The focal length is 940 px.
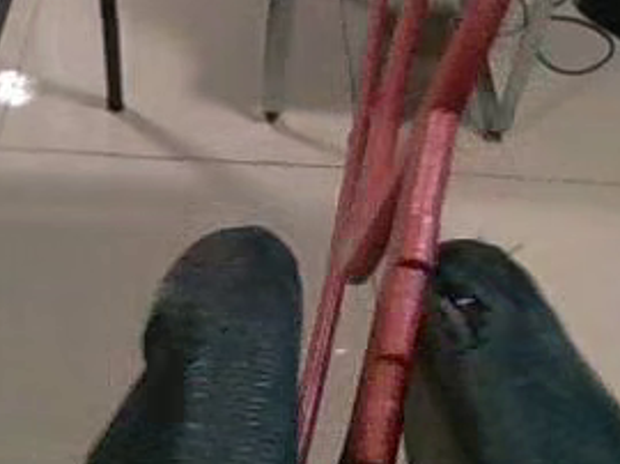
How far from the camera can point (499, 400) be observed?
6.8cm

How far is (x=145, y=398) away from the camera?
0.069m

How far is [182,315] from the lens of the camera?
7.7 centimetres

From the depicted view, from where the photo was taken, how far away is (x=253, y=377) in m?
0.069

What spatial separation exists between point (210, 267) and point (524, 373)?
2.9 cm

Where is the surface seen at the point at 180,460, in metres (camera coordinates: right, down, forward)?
(-0.009, 0.015, 0.062)

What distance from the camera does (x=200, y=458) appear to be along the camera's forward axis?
6.2 centimetres

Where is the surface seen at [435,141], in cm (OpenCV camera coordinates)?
(1.2, -0.9, 9.3)

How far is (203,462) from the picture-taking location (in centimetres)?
6.2

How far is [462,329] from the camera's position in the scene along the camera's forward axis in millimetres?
76

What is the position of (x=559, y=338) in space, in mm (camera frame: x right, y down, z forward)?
(20, 9, 76)

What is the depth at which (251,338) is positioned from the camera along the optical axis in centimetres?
7.3

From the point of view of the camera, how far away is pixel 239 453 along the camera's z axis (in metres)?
0.063
